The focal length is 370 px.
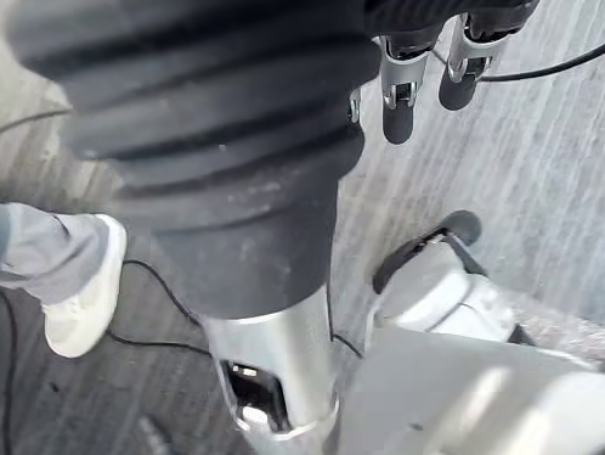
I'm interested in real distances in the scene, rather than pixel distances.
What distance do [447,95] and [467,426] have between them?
0.160 metres

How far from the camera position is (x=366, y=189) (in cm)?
63.2

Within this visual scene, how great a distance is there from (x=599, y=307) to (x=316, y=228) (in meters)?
0.654

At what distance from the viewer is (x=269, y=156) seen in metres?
0.052

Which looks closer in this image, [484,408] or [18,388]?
[484,408]

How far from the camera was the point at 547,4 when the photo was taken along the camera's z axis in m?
0.593

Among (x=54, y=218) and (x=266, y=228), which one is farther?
(x=54, y=218)

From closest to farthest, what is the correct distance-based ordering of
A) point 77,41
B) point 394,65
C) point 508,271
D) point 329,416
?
point 77,41 → point 329,416 → point 394,65 → point 508,271

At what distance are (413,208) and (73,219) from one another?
60.0cm

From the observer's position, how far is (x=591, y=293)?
54.3cm

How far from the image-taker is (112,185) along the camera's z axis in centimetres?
73.4

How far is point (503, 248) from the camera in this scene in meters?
0.572

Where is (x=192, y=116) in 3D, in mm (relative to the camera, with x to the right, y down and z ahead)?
(-14, -15, 48)

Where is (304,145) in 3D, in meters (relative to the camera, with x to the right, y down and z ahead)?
(0.000, -0.012, 0.055)

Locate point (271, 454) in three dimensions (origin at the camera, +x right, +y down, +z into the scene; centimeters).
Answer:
(-0.9, 6.5, 10.4)

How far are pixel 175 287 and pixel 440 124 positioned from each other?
54.4cm

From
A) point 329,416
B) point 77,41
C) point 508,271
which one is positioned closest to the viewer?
point 77,41

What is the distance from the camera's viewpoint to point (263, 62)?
48 mm

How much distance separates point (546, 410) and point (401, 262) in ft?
1.530

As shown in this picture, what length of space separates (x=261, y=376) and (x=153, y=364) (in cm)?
65.7

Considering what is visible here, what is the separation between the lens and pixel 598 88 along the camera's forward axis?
57.6 cm

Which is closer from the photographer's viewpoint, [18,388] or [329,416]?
[329,416]

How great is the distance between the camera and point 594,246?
54.9cm
